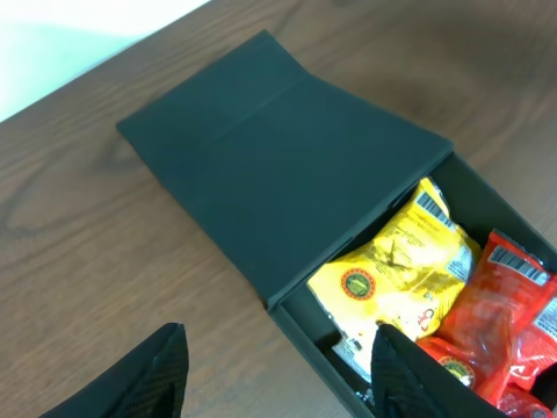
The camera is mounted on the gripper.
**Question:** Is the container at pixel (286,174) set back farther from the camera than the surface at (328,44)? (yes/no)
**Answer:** no

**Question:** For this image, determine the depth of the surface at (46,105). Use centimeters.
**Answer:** 38.9 centimeters

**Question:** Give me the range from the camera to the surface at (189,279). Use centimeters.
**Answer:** 34.4 centimeters

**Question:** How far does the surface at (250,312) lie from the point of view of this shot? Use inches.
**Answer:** 13.3 inches

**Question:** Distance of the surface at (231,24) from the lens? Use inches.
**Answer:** 17.2 inches

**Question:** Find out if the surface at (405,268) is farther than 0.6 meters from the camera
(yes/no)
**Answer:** no

